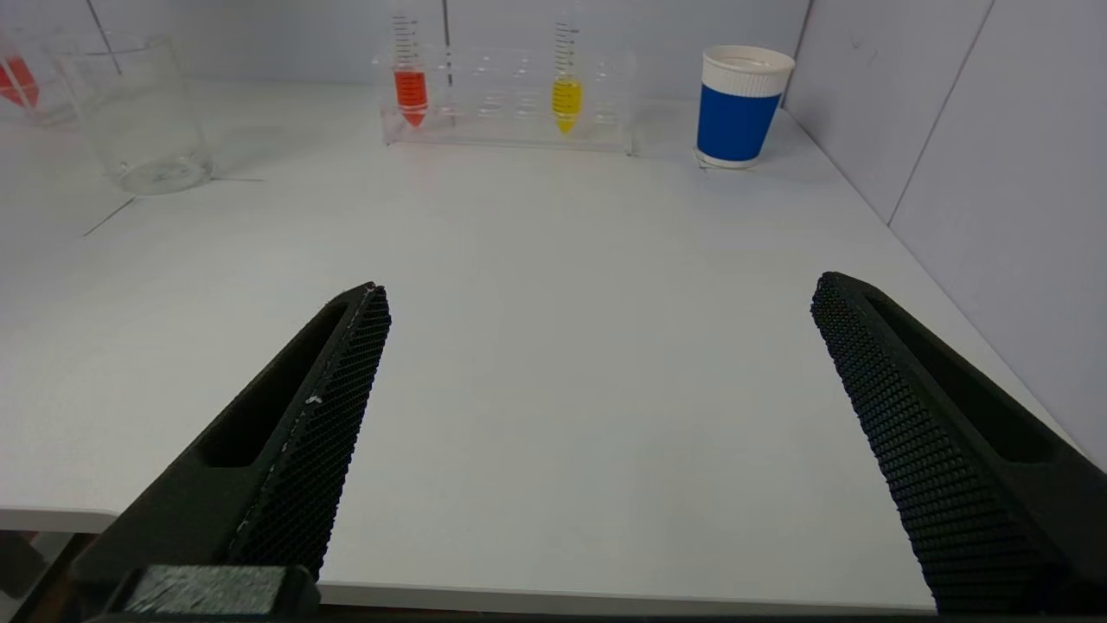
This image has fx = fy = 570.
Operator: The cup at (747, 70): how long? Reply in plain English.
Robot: End to end, the cup at (747, 70) spans about 0.11 metres.
